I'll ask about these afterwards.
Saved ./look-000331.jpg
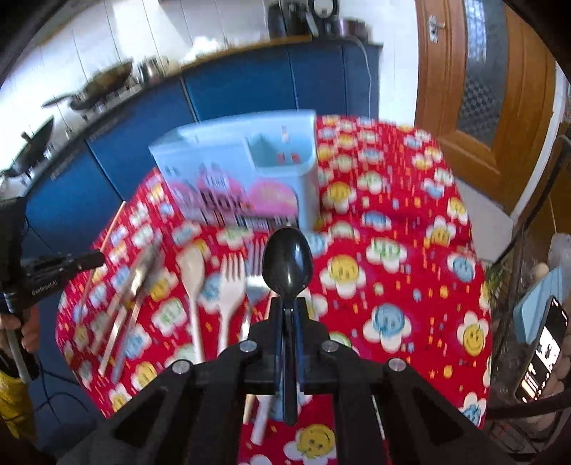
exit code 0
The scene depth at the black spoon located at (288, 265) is 13 centimetres.
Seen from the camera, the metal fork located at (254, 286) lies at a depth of 20 centimetres.
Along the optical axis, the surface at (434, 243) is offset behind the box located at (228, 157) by 3 centimetres.
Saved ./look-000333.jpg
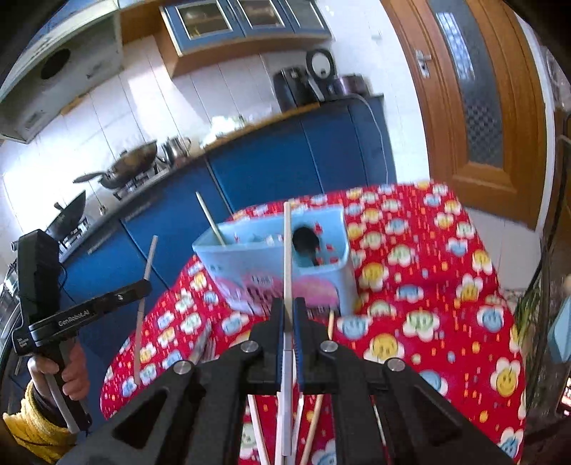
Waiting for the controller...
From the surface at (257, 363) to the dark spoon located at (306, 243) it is 19 centimetres.
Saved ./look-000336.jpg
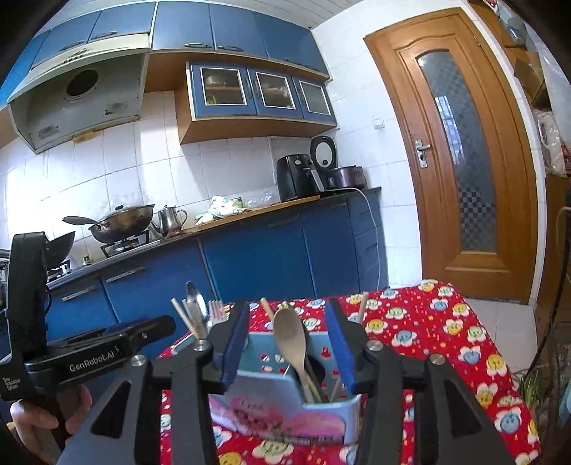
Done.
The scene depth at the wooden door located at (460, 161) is 89 centimetres.
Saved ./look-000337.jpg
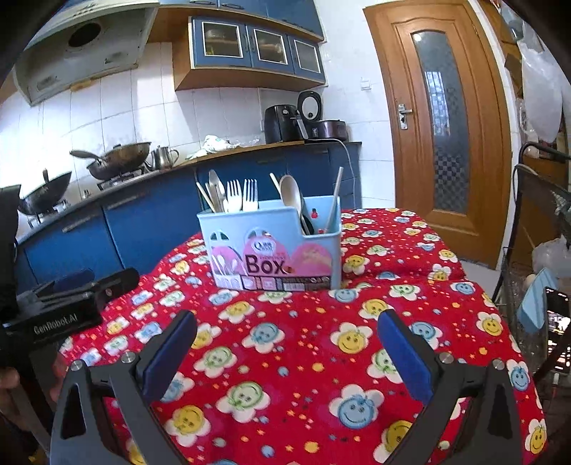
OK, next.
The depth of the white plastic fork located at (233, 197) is 32 centimetres.
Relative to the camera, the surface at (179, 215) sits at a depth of 75 centimetres.
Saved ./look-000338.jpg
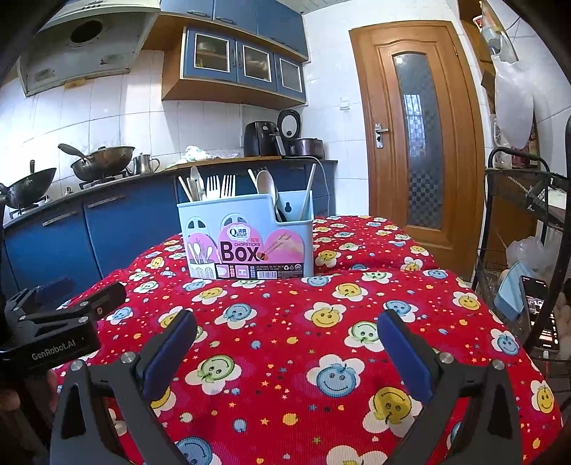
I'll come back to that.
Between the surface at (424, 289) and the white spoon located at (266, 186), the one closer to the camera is the surface at (424, 289).
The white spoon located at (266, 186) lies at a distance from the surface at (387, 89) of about 148 centimetres.
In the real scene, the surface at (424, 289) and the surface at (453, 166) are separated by 136 centimetres, point to point.
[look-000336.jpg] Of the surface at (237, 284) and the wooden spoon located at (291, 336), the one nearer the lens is the wooden spoon located at (291, 336).
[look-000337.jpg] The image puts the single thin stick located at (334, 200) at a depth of 28 centimetres.
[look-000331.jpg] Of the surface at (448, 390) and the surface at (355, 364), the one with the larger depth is the surface at (448, 390).
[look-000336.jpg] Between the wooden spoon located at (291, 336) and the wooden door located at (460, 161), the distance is 136 centimetres.
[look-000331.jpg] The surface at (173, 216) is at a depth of 29 centimetres.
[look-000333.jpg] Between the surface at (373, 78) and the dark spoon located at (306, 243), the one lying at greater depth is the surface at (373, 78).
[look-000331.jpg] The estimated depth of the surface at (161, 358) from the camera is 16 centimetres.
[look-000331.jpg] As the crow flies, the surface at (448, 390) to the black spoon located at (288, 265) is 16 centimetres.
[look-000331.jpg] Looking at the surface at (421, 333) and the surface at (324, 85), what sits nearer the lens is the surface at (421, 333).
